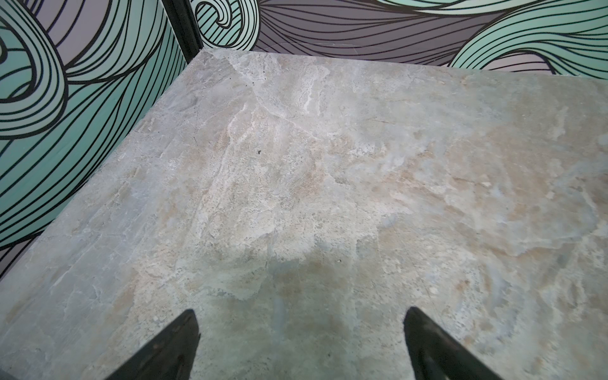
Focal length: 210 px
Operator: In this picture, how far from the camera is the spot at 335,231? Roughly is fine.
Robot: 18 centimetres.
Operator: Check whether the distance from the camera to the spot at 452,58 is below 20 centimetres. (Y/N)
Robot: N.
Operator: What distance is the spot at 345,72 from the camera at? Roughly is fine.
Robot: 32 centimetres.
